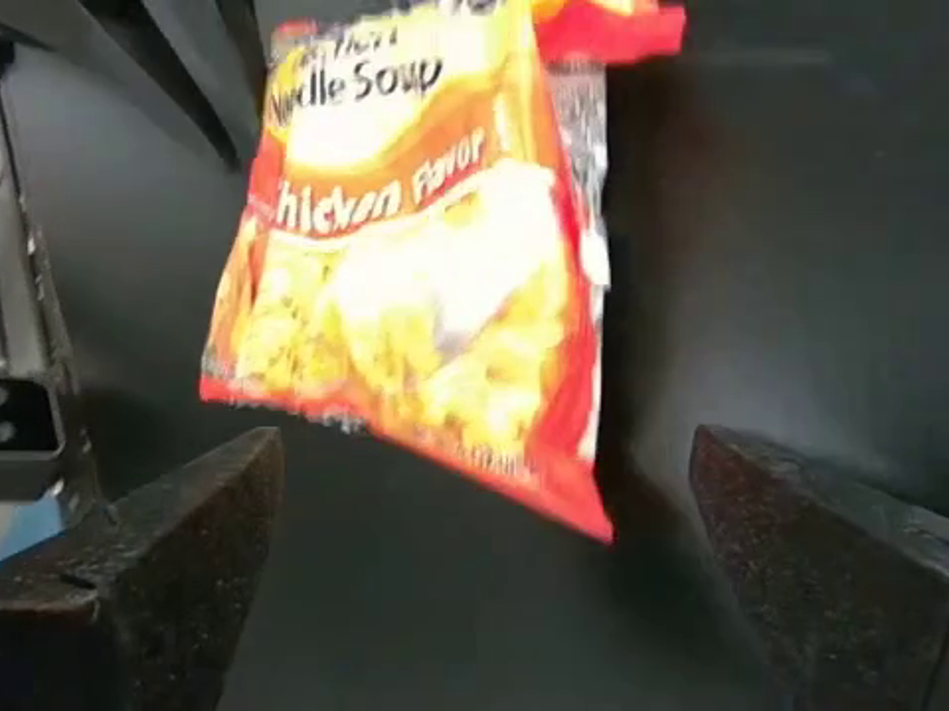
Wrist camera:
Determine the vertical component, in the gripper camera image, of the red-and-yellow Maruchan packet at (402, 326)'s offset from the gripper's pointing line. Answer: up 13 millimeters
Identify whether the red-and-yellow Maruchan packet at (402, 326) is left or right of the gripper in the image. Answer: left
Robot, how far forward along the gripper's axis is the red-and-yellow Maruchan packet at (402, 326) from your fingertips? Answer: approximately 36 millimeters
